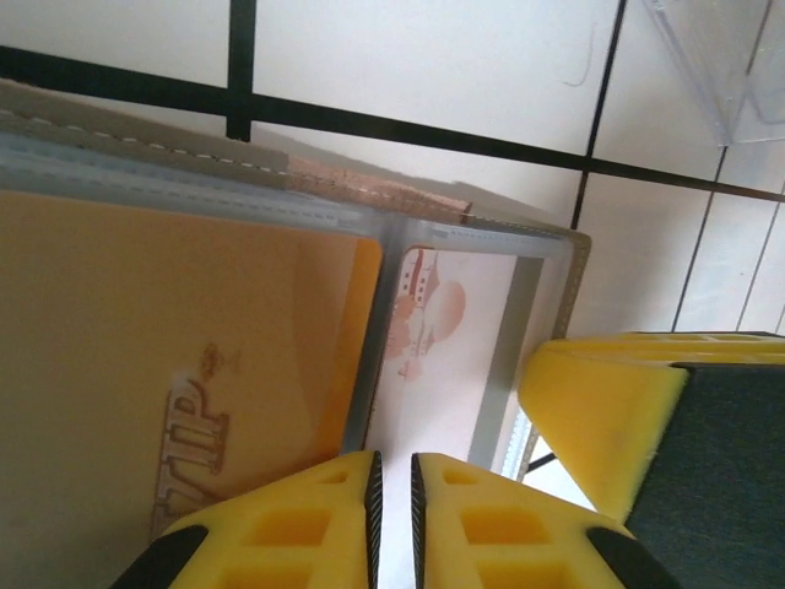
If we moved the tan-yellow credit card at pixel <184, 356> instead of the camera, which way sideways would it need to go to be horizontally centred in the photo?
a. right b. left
a.
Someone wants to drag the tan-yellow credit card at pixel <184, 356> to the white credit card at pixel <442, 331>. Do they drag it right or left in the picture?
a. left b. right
b.
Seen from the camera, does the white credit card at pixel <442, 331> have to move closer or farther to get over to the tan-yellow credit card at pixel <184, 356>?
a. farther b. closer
b.
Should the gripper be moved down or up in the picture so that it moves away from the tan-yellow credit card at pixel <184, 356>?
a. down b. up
a.
